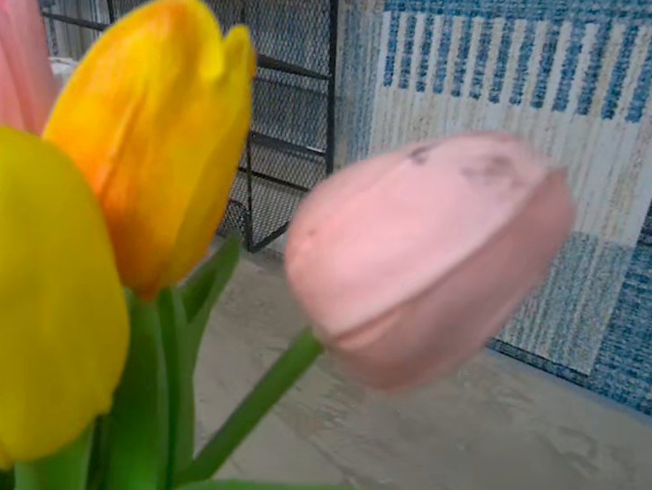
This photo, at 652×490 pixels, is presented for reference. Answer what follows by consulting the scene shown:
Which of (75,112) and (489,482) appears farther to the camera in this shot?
(489,482)

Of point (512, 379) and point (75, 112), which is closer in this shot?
point (75, 112)

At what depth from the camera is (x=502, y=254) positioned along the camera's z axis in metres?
0.10

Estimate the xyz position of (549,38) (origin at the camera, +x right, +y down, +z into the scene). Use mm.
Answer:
(149, -141, 527)

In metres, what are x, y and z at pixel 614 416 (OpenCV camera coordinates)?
(0.196, 0.120, 0.546)

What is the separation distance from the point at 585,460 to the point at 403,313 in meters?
0.46

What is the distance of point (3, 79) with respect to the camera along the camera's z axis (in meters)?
0.10

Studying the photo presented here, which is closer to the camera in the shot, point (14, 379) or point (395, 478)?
point (14, 379)

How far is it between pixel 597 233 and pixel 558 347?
0.10m

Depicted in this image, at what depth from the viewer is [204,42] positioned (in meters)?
0.09

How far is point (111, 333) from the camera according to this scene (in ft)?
0.25

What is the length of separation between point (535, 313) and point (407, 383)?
522mm

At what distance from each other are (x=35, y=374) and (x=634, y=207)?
53.5 centimetres

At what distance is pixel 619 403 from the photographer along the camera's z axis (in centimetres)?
59.3

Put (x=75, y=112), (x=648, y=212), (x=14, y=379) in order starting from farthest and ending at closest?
(x=648, y=212)
(x=75, y=112)
(x=14, y=379)

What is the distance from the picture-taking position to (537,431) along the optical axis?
1.718 feet

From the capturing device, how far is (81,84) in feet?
0.28

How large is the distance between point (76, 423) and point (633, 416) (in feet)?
1.79

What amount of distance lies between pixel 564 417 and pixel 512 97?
233 mm

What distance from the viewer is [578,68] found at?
1.727 ft

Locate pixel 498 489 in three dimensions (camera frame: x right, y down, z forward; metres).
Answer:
(0.106, 0.156, 0.470)

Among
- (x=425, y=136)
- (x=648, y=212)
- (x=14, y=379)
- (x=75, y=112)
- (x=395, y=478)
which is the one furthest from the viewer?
(x=425, y=136)

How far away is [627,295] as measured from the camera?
0.56 m
